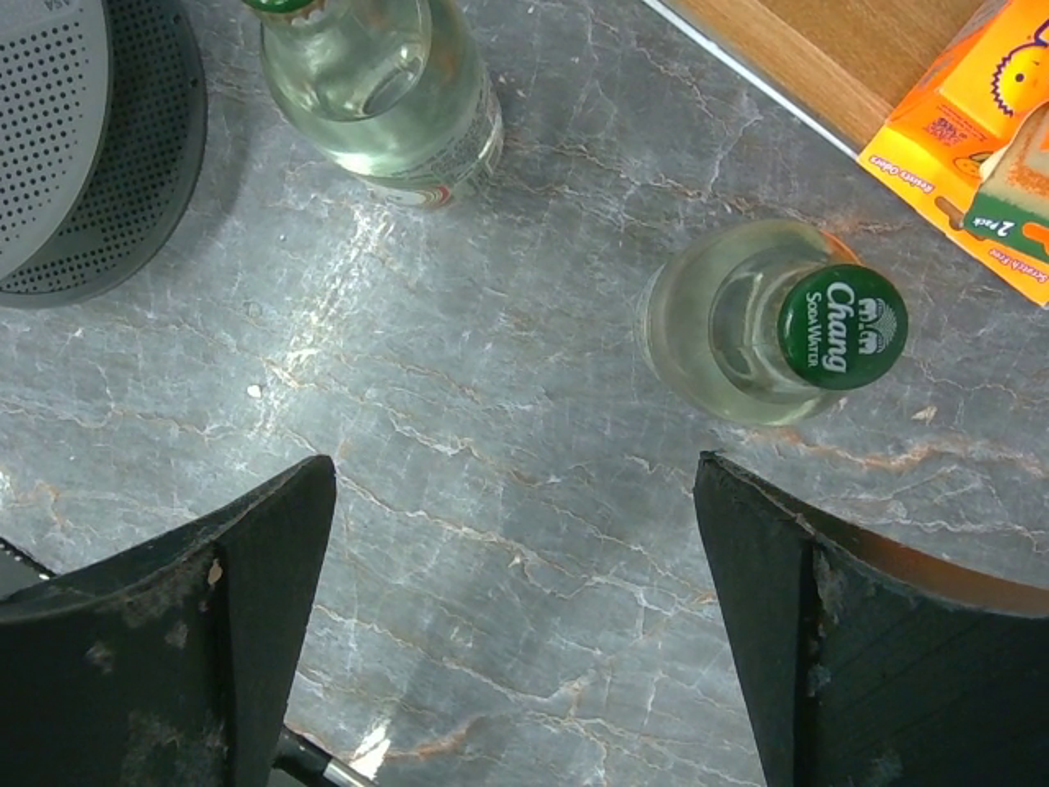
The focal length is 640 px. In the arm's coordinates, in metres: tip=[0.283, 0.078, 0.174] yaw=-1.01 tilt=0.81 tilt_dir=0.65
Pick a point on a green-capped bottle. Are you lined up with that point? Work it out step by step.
Green-capped bottle: pixel (766, 320)
Where the gripper would land if lowered vertically: (545, 404)
Error right in the picture ≈ 0.058 m
Error up in the picture ≈ 0.034 m
Picture right, in the arm's axes = (cos(yaw), sin(yaw)) = (cos(-1.01), sin(-1.01)) = (0.532, -0.847)
Picture up, in the arm's axes = (-sin(yaw), cos(yaw)) = (0.847, 0.532)
Move = error right × picture right + error up × picture up = 0.058 × (0.532, -0.847) + 0.034 × (0.847, 0.532) = (0.060, -0.031) m
New position = tip + move = (0.283, 0.078) + (0.060, -0.031) = (0.343, 0.047) m
Distance to move = √(0.060² + (-0.031)²) = 0.068 m
Lined up (within 0.02 m)? 0.068 ≥ 0.02, so no
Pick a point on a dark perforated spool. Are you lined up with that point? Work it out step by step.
Dark perforated spool: pixel (133, 204)
Where the gripper would land if lowered vertically: (545, 404)
Error right in the picture ≈ -0.196 m
Error up in the picture ≈ 0.098 m
Picture right, in the arm's axes = (cos(yaw), sin(yaw)) = (cos(-1.01), sin(-1.01)) = (0.532, -0.847)
Picture up, in the arm's axes = (-sin(yaw), cos(yaw)) = (0.847, 0.532)
Move = error right × picture right + error up × picture up = -0.196 × (0.532, -0.847) + 0.098 × (0.847, 0.532) = (-0.021, 0.218) m
New position = tip + move = (0.283, 0.078) + (-0.021, 0.218) = (0.262, 0.296) m
Distance to move = √((-0.021)² + 0.218²) = 0.219 m
Lined up (within 0.02 m)? 0.219 ≥ 0.02, so no
